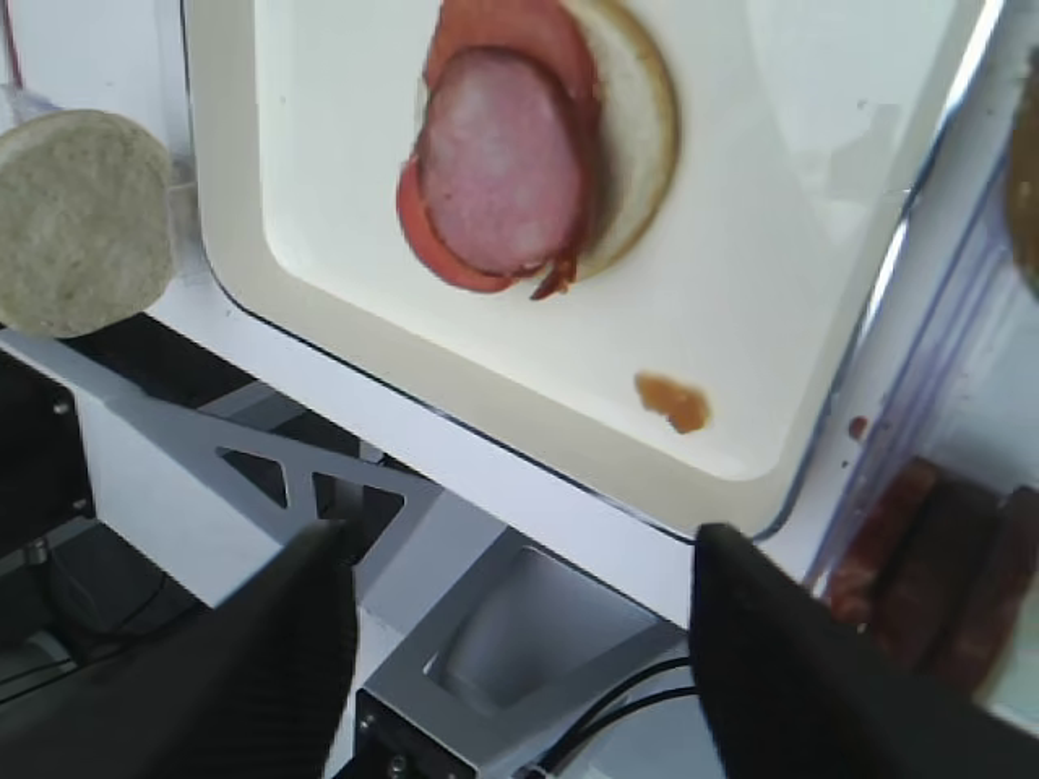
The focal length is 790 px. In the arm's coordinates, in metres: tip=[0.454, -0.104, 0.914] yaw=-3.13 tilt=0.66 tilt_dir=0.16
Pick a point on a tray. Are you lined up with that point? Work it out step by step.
Tray: pixel (737, 301)
Spot straight below the gripper: (826, 310)
Offset right in the picture ≈ -0.024 m
Offset up in the picture ≈ -0.003 m
Picture right, in the arm's axes = (cos(yaw), sin(yaw)) = (cos(-3.13), sin(-3.13)) = (-1.000, -0.012)
Picture up, in the arm's axes = (-sin(yaw), cos(yaw)) = (0.012, -1.000)
Move = offset right × picture right + offset up × picture up = -0.024 × (-1.000, -0.012) + (-0.003) × (0.012, -1.000) = (0.024, 0.003) m
Target = tip + move = (0.454, -0.104) + (0.024, 0.003) = (0.478, -0.101) m
Distance to move = √(0.024² + 0.003²) = 0.024 m
Lined up (within 0.02 m)? 0.024 ≥ 0.02, so no
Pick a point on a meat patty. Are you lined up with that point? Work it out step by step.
Meat patty: pixel (504, 169)
Spot straight below the gripper: (826, 310)
Offset right in the picture ≈ -0.080 m
Offset up in the picture ≈ 0.034 m
Picture right, in the arm's axes = (cos(yaw), sin(yaw)) = (cos(-3.13), sin(-3.13)) = (-1.000, -0.012)
Picture up, in the arm's axes = (-sin(yaw), cos(yaw)) = (0.012, -1.000)
Move = offset right × picture right + offset up × picture up = -0.080 × (-1.000, -0.012) + 0.034 × (0.012, -1.000) = (0.080, -0.033) m
Target = tip + move = (0.454, -0.104) + (0.080, -0.033) = (0.534, -0.137) m
Distance to move = √(0.080² + (-0.033)²) = 0.087 m
Lined up (within 0.02 m)? 0.087 ≥ 0.02, so no
